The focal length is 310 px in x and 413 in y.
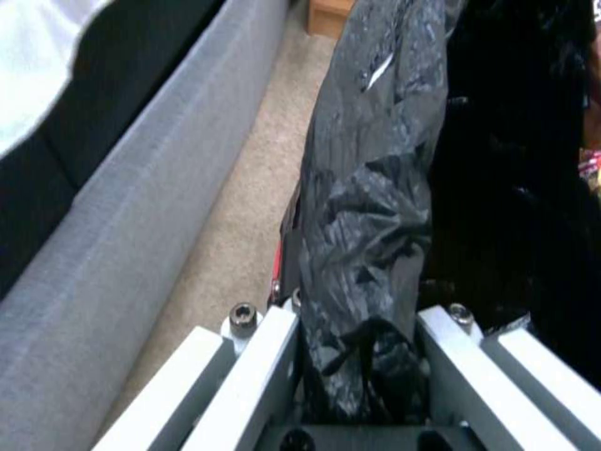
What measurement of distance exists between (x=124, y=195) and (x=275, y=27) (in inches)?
20.18

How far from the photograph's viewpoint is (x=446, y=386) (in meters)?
0.077

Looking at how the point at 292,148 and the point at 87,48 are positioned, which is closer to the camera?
the point at 87,48

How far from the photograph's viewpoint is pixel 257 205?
1.799 feet

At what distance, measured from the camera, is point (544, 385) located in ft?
0.224

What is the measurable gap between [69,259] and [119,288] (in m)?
0.065

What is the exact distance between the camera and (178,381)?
0.240 feet

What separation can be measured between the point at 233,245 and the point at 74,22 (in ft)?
1.109

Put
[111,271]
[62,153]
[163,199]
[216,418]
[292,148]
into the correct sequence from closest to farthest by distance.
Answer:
[216,418], [62,153], [111,271], [163,199], [292,148]

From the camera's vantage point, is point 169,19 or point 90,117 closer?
point 90,117

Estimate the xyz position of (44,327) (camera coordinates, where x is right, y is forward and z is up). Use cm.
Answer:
(-21.6, 25.7, -6.6)

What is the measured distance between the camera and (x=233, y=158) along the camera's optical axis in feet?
1.875

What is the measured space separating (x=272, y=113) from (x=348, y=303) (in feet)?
2.058

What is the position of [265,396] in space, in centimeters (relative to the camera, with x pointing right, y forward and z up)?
(-0.8, 7.2, -3.0)

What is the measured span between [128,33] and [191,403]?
1.146 ft

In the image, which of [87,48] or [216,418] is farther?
[87,48]

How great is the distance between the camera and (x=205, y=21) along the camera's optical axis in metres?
0.462

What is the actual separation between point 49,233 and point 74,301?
5.2cm

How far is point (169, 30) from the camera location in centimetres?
38.8

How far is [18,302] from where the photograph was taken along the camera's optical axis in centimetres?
25.3

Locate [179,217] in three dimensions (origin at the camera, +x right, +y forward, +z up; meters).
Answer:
(-0.167, 0.426, 0.007)

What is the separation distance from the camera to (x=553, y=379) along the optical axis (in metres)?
0.069

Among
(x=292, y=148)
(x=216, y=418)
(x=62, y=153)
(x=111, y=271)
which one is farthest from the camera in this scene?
(x=292, y=148)
